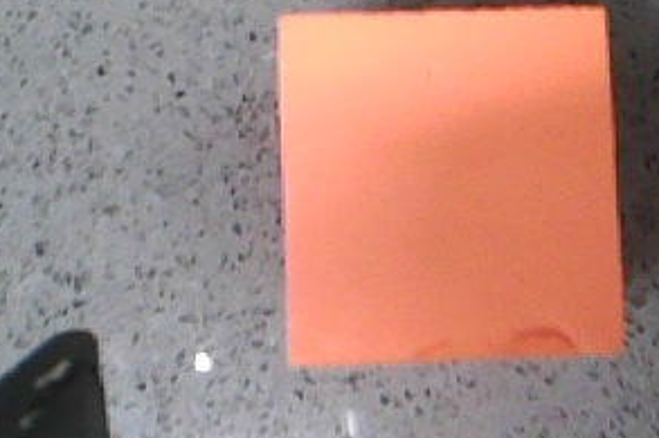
(1) how wide would u say the orange cube near (450, 187) is
Use centimetres.
Solution: about 5.9 centimeters
(2) distance from camera to the orange cube near (450, 187) (centimetres)?
Solution: about 19.5 centimeters
